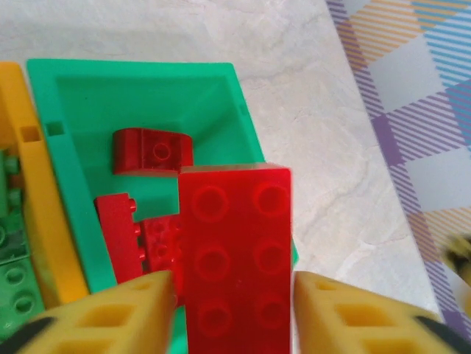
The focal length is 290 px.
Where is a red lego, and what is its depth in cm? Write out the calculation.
Position in the image: (234, 206)
Opposite edges: (183, 260), (290, 258)
Apparent size = √((290 - 183)² + (260 - 258)²) = 107 px
Actual size ≈ 2.9 cm
Depth = focal length × actual size / apparent size = 290 × 2.9 / 107 = 7.9 cm
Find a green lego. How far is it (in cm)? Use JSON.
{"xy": [20, 295], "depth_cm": 15.2}
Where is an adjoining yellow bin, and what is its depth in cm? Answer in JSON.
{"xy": [59, 276], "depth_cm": 11.9}
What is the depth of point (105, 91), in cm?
16.0
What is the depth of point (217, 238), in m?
0.078
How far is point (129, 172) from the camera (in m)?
0.206
